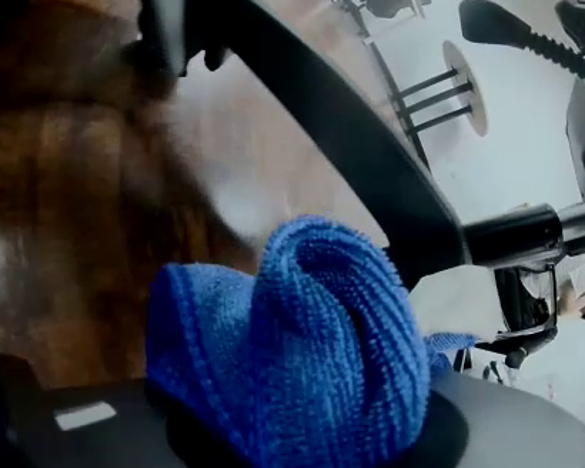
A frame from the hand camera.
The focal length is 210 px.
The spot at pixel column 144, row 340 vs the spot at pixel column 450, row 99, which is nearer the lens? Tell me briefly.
It's the spot at pixel column 144, row 340.
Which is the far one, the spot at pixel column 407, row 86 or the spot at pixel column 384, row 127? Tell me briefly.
Farther: the spot at pixel column 407, row 86
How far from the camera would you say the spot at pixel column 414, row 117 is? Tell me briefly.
The camera is 204cm from the spot at pixel column 414, row 117.
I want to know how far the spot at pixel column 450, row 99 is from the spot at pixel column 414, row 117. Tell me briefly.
The distance is about 45cm.
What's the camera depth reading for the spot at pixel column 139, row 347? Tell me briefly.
Approximately 11cm.
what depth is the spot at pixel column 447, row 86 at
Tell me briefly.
About 171cm from the camera.
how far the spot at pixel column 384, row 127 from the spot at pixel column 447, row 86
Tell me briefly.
Close to 269cm.
